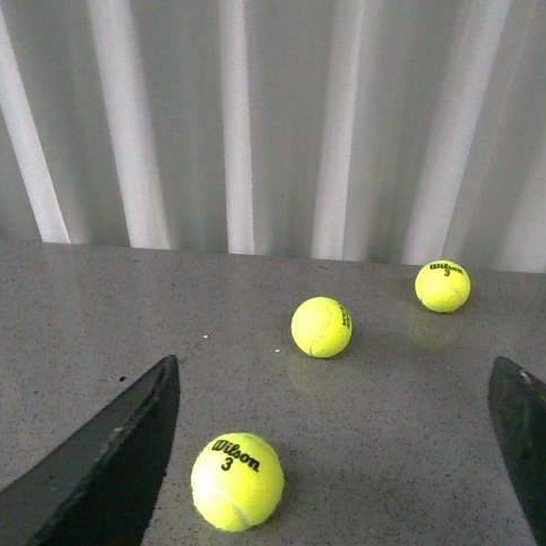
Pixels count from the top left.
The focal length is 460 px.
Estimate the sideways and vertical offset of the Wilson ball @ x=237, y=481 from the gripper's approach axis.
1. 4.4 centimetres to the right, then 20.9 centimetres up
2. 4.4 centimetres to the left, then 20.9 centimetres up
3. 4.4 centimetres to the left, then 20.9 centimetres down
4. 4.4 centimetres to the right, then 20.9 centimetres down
3
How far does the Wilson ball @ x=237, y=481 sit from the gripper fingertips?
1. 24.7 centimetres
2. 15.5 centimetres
1
